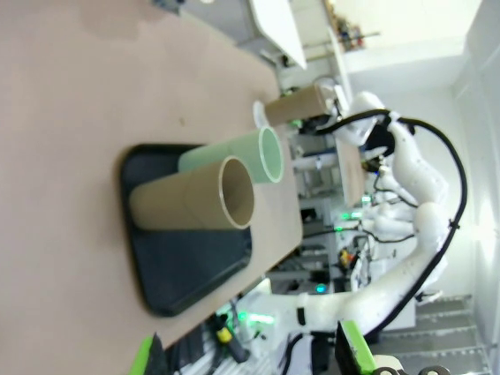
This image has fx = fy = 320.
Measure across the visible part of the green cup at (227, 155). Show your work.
Physical span ~ 16.9 cm
Opposite edges: (181, 155), (283, 155)
Span in the image = 283 - 181 = 102 px
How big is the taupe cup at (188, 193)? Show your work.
Physical span ~ 16.6 cm
Opposite edges: (131, 194), (252, 192)
Span in the image = sqrt((252 - 131)**2 + (194 - 192)**2) = 121 px
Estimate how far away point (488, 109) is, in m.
2.824
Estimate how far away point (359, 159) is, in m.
2.809
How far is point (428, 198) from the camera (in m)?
0.804
